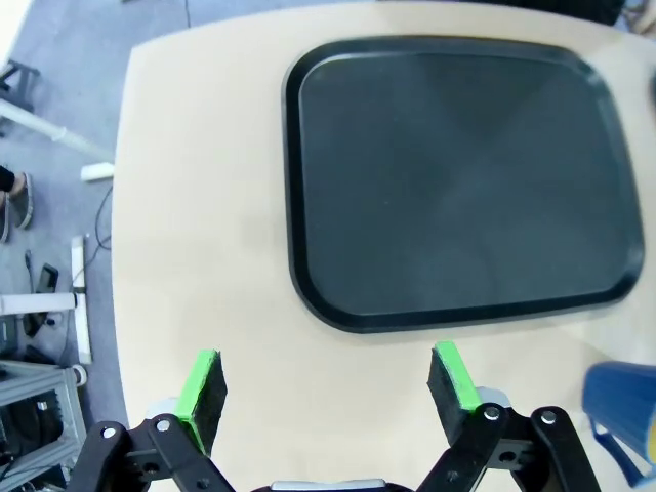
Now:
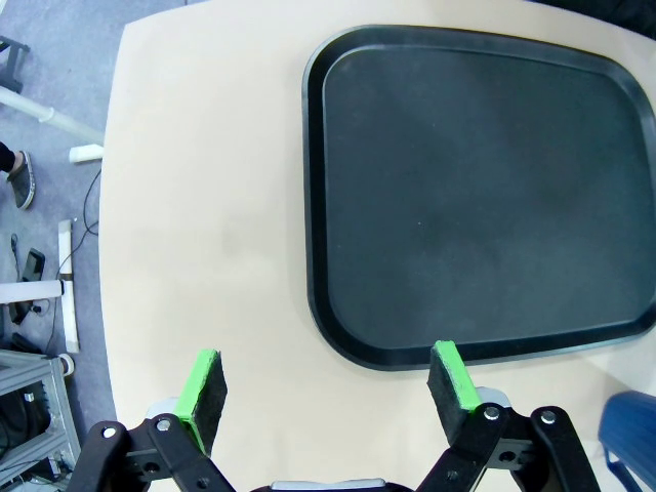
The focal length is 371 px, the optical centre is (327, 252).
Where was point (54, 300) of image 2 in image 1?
[68, 313]
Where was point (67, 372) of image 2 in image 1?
[80, 382]
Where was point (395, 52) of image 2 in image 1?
[361, 60]
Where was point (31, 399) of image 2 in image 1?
[44, 407]
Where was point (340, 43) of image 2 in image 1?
[313, 55]
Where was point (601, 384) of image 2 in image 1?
[578, 352]
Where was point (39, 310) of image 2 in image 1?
[52, 323]
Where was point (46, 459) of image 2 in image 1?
[58, 466]
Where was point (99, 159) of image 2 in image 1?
[110, 177]
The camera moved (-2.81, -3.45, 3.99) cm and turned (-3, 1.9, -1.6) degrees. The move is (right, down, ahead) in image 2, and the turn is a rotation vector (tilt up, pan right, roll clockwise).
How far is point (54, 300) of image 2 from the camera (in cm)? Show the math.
In image 1: (68, 313)
Lens distortion: too large to triangulate
Depth by eye ≈ 114.4 cm
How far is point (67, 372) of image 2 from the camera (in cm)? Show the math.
In image 1: (80, 382)
Lens distortion: too large to triangulate
Depth by eye ≈ 110.2 cm
